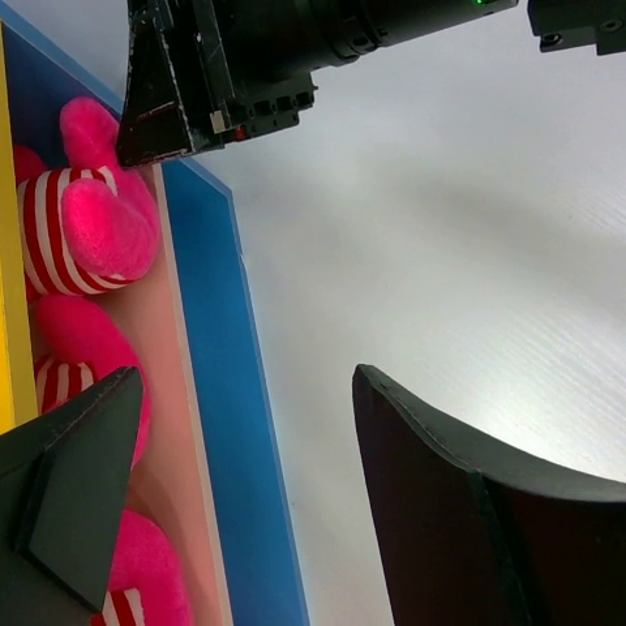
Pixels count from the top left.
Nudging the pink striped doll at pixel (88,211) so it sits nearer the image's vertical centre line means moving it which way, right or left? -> right
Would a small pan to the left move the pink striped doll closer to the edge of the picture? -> no
